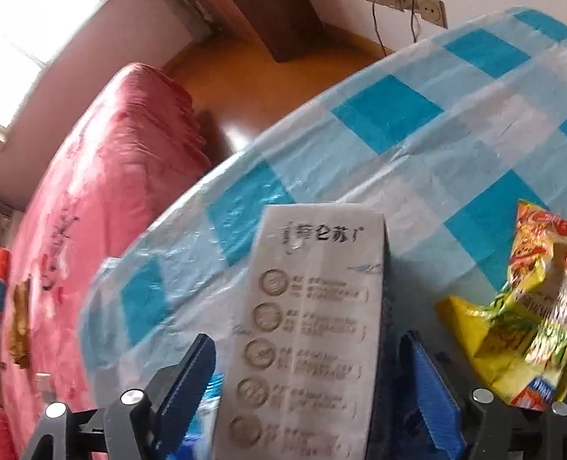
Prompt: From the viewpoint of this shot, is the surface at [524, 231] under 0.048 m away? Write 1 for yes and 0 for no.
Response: 0

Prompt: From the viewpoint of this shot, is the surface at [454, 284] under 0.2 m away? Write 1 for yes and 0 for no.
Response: 1

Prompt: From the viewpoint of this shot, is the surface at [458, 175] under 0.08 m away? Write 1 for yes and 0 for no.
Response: 0

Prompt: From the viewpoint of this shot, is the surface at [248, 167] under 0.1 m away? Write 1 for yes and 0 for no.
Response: 0

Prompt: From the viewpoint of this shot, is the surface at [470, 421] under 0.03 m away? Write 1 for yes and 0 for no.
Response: 0

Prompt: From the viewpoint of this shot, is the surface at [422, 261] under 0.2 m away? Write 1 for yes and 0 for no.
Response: 1

